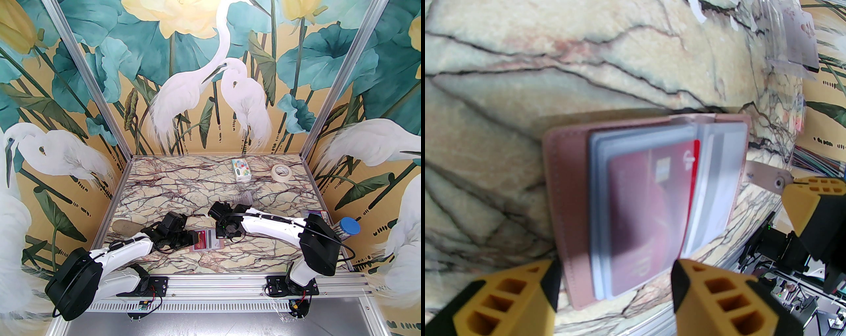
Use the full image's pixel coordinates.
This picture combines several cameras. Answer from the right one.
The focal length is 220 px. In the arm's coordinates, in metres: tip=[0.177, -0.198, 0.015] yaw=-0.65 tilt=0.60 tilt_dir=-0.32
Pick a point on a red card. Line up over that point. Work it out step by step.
Red card: at (652, 210)
Where the gripper would land: (602, 261)
Offset right in the picture ≈ 0.026 m
Offset up in the picture ≈ 0.020 m
Picture right, in the arm's axes = (cos(yaw), sin(yaw)) = (cos(-0.65), sin(-0.65)) = (0.796, -0.605)
Picture up, in the arm's axes = (-sin(yaw), cos(yaw)) = (0.605, 0.796)
Move = offset right · picture right + offset up · picture up = 0.026 · (0.796, -0.605) + 0.020 · (0.605, 0.796) = (0.033, 0.000) m
New position = tip + move = (0.177, -0.198) + (0.033, 0.000) = (0.210, -0.198) m
Length of the move = √(0.033² + 0.000²) = 0.033 m
Lined up already (within 0.02 m)? 0.033 ≥ 0.02, so no
